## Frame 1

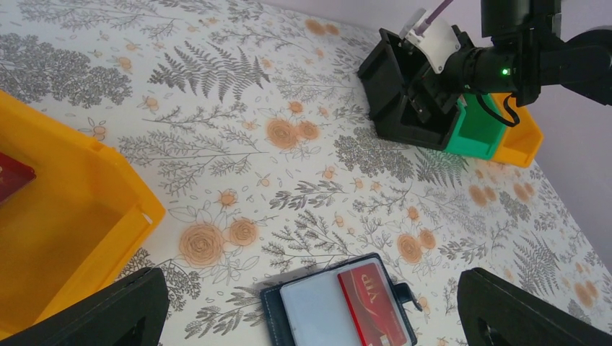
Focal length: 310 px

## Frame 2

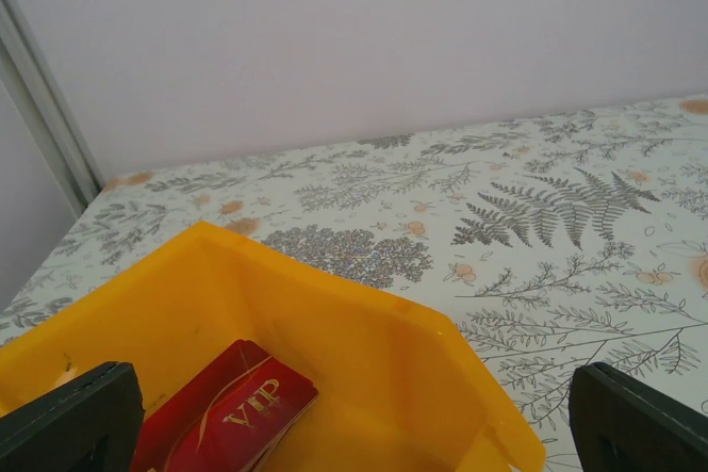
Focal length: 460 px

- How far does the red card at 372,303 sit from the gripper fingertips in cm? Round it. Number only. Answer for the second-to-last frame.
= 26
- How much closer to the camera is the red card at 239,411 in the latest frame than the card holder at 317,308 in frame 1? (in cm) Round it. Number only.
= 8
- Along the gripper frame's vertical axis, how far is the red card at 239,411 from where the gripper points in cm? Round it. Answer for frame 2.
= down: 9
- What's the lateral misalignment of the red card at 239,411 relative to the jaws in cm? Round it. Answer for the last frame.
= left: 5
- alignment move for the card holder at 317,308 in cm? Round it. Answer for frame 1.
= right: 1 / down: 17
